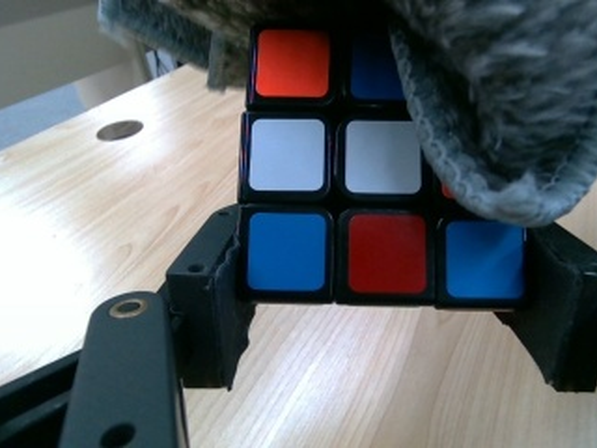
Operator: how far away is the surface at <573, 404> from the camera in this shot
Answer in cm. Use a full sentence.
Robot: The photo places the surface at <573, 404> at a depth of 18.2 cm.
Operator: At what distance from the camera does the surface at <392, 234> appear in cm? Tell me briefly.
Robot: The surface at <392, 234> is at a depth of 8.3 cm.
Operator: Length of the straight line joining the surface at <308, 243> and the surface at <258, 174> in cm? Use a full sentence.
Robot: From the surface at <308, 243> to the surface at <258, 174> it is 1.8 cm.
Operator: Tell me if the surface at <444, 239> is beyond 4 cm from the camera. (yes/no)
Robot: yes
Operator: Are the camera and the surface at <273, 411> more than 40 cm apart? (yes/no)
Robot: no
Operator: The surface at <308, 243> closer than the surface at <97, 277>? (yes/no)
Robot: yes
